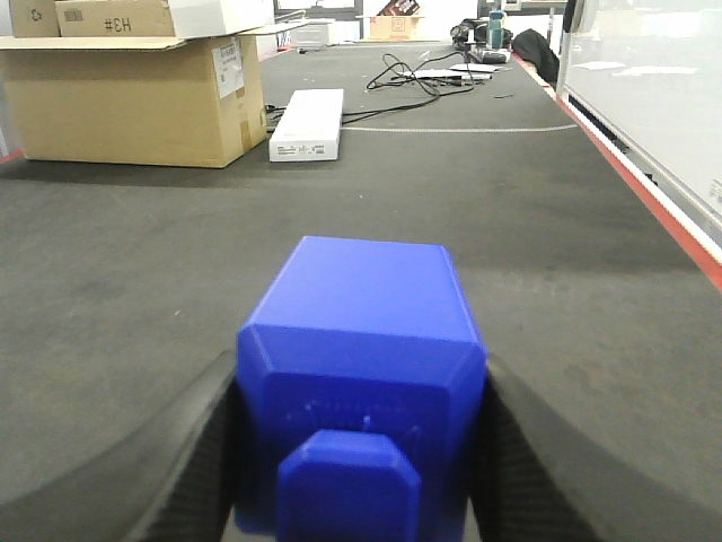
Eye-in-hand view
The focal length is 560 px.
Pick the nearer of point (x=498, y=165) and point (x=389, y=308).
=> Point (x=389, y=308).
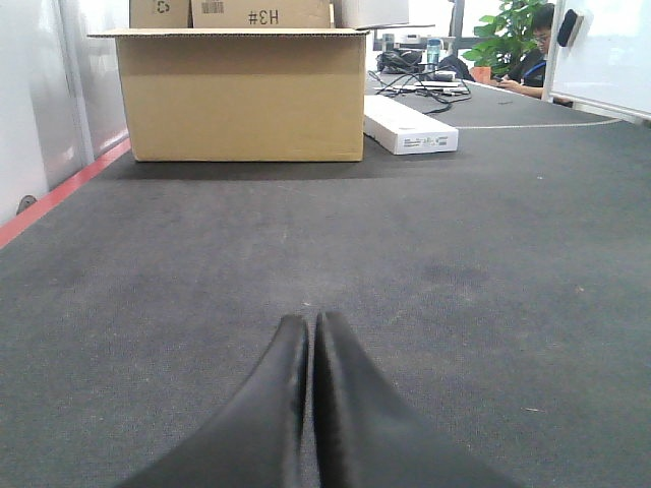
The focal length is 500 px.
Pick the nearer of point (x=399, y=110) and point (x=396, y=262).
=> Point (x=396, y=262).
